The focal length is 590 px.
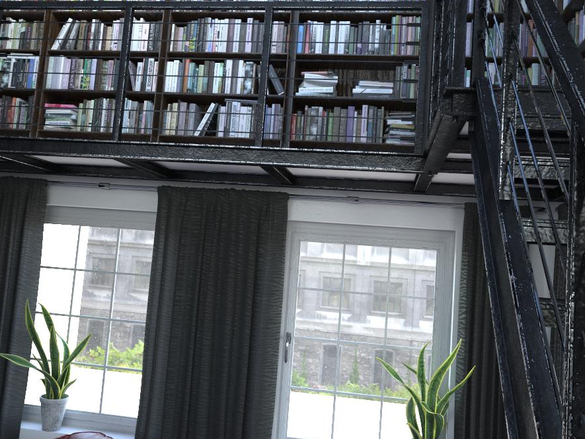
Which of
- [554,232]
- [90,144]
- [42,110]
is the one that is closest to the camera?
[554,232]

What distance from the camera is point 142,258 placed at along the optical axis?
171 inches

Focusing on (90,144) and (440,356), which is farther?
(440,356)

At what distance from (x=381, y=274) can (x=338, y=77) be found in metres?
1.41

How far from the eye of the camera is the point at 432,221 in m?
3.91

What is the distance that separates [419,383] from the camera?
3.86 metres

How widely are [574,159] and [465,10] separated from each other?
1294 mm

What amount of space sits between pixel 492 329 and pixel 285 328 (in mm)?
1373

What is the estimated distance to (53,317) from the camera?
4.43 metres

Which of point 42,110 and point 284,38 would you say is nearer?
point 284,38

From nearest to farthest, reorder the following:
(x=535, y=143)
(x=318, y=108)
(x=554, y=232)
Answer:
(x=554, y=232) → (x=535, y=143) → (x=318, y=108)

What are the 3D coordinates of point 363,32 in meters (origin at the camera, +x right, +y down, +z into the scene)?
(0.47, -1.23, 3.81)

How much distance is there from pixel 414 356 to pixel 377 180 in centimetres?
122

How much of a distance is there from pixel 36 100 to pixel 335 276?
246cm

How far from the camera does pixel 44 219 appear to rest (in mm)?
4291

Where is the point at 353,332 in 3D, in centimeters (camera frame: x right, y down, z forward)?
(42, 78, 407)

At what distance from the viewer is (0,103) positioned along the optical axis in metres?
4.23

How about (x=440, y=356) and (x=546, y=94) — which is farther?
(x=440, y=356)

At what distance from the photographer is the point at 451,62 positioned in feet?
6.34

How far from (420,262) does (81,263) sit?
8.19 ft

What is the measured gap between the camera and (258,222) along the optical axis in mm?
3989

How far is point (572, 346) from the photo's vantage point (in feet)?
2.55

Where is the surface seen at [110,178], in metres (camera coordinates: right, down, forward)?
(-1.34, -0.30, 4.29)
